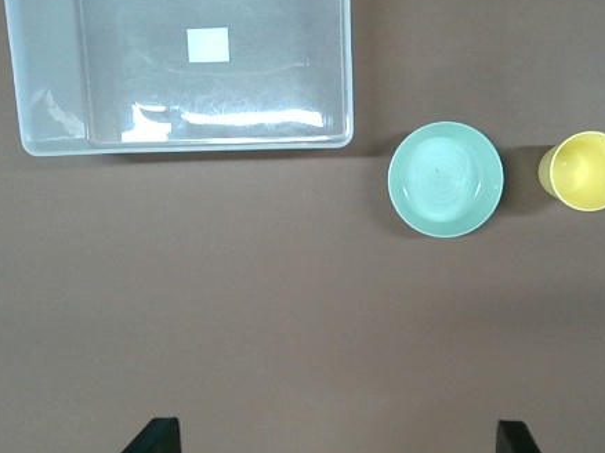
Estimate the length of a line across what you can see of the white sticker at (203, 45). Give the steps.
True size ≈ 4.5 cm
Edges: (187, 46), (227, 44)
Apparent size = √((227 − 187)² + (46 − 44)²) = 40 px
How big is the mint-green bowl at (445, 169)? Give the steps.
True size ≈ 12.2 cm
Edges: (388, 179), (503, 179)
Apparent size = 503 − 388 = 115 px
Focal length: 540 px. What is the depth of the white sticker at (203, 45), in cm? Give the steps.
Distance from the camera = focal length × true size / apparent size = 540 × 4.5 / 40 = 60.8 cm
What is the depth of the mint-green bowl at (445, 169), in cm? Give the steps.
Distance from the camera = focal length × true size / apparent size = 540 × 12.2 / 115 = 57.3 cm
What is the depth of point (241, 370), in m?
0.64
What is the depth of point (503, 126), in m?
0.59
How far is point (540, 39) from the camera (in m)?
0.57
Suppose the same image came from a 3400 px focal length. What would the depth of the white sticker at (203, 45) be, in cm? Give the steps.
Distance from the camera = focal length × true size / apparent size = 3400 × 4.5 / 40 = 382.5 cm
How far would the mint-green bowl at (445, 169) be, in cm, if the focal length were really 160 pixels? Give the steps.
Distance from the camera = focal length × true size / apparent size = 160 × 12.2 / 115 = 17.0 cm
